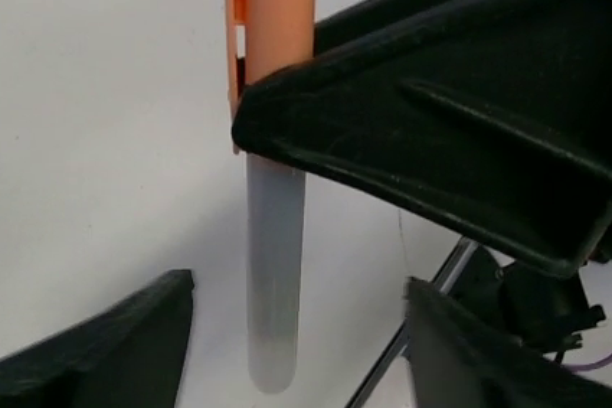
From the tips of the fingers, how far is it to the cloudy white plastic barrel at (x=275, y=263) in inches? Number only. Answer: 0.5
